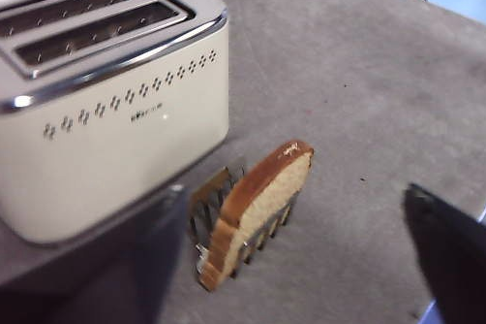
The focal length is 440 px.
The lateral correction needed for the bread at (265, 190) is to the left.
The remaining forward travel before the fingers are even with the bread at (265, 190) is 17.5 cm.
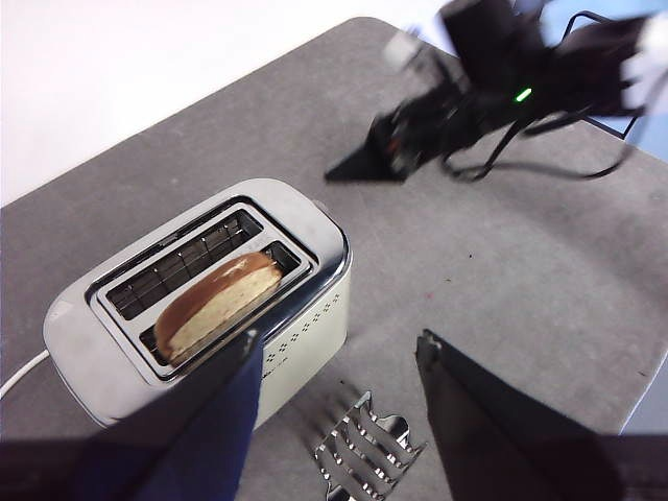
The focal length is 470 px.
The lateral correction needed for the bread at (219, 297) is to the left.
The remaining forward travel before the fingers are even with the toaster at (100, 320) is 22.4 cm.
